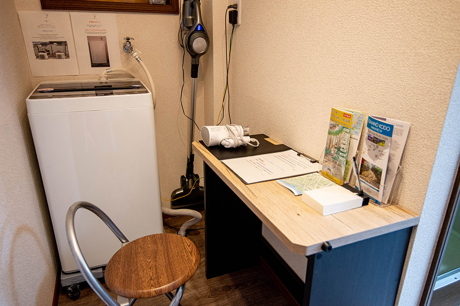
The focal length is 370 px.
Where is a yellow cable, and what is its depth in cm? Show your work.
Location: (226, 84)
Endpoints: (217, 124), (234, 25)
Apparent span = √((234 - 217)² + (124 - 25)²) = 100 px
Real span ≈ 48.7 cm
Distance = focal length × real span / apparent span = 370 × 48.7 / 100 = 180.2 cm
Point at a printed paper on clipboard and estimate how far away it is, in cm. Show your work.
Location: (270, 166)
Endpoints: (226, 166), (318, 164)
Apparent span = √((318 - 226)² + (166 - 164)²) = 92 px
Real span ≈ 28.3 cm
Distance = focal length × real span / apparent span = 370 × 28.3 / 92 = 113.8 cm
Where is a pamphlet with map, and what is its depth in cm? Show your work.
Location: (375, 157)
Endpoints: (372, 199), (379, 118)
Apparent span = √((379 - 372)² + (199 - 118)²) = 81 px
Real span ≈ 20.2 cm
Distance = focal length × real span / apparent span = 370 × 20.2 / 81 = 92.3 cm
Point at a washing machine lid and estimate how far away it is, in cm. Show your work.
Location: (88, 96)
Endpoints: (26, 100), (149, 92)
Apparent span = √((149 - 26)² + (100 - 92)²) = 123 px
Real span ≈ 43.9 cm
Distance = focal length × real span / apparent span = 370 × 43.9 / 123 = 132.1 cm
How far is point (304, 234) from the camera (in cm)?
79.2
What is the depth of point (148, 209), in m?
1.48
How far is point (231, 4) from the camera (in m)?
1.62
